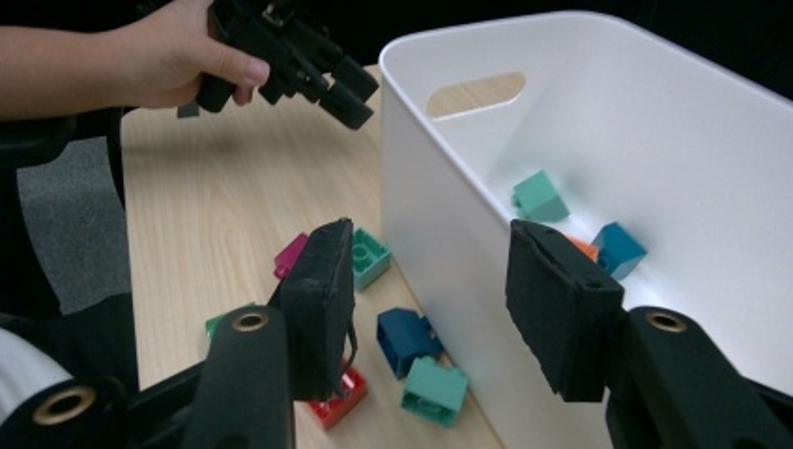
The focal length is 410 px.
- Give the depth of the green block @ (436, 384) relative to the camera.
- 21.8 centimeters
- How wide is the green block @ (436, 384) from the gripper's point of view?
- 3.2 centimeters
